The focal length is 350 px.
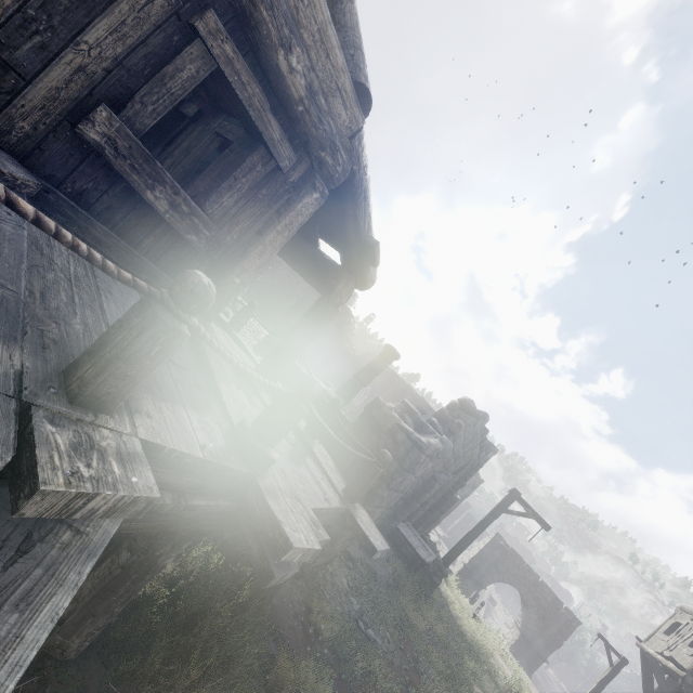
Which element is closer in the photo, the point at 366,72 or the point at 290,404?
the point at 290,404

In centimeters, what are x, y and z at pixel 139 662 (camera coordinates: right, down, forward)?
(-177, 269, 295)

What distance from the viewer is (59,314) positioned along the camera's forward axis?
1845 mm

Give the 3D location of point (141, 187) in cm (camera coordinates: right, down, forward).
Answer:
(-178, -138, 301)

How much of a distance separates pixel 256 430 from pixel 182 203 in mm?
2247

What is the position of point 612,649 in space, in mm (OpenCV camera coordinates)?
(13785, 15695, 17969)

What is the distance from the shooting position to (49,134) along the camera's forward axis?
2.54 m

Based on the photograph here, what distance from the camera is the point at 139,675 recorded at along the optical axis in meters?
2.81

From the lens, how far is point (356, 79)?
3795 millimetres

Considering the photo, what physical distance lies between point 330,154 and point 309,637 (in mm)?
6534

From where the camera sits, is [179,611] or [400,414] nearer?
[179,611]

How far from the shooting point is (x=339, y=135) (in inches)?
157

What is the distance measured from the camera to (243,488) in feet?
8.36

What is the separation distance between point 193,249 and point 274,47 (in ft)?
6.58

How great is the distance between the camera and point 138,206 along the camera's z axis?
319 cm

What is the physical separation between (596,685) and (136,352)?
27194 mm

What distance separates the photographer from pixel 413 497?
10789 mm

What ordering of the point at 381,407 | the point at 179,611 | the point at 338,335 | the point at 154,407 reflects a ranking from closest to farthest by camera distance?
the point at 154,407 → the point at 179,611 → the point at 381,407 → the point at 338,335

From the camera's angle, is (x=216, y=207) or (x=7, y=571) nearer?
(x=7, y=571)

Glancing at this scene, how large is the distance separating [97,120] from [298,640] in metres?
6.28

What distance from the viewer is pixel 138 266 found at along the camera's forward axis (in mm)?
3420

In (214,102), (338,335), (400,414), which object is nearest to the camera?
(214,102)

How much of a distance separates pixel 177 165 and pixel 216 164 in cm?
209
